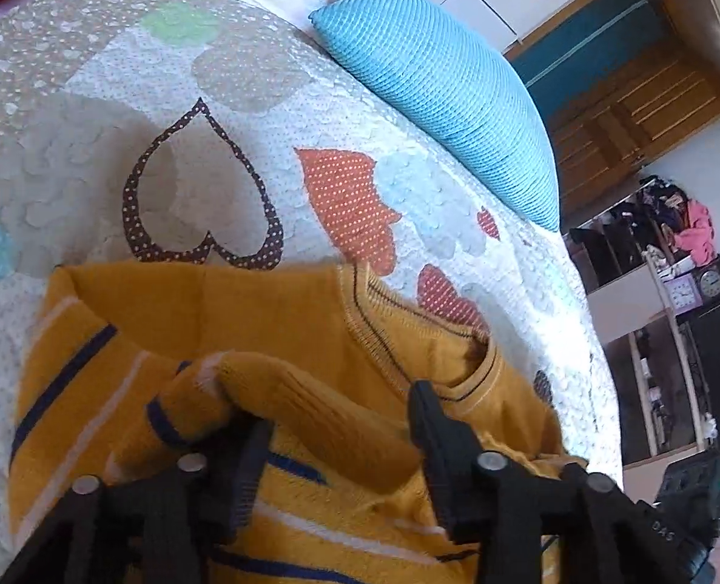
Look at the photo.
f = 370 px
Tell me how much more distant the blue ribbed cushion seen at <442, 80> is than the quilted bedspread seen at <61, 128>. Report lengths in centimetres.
20.5 cm
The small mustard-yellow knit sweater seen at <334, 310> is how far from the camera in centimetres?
20.6 cm
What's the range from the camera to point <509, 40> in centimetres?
153.0 cm
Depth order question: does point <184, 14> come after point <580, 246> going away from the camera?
No
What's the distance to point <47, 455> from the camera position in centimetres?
8.2 cm
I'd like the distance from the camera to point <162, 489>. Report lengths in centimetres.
6.1 cm
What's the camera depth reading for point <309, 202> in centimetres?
24.7 cm
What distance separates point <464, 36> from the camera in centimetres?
36.1 cm
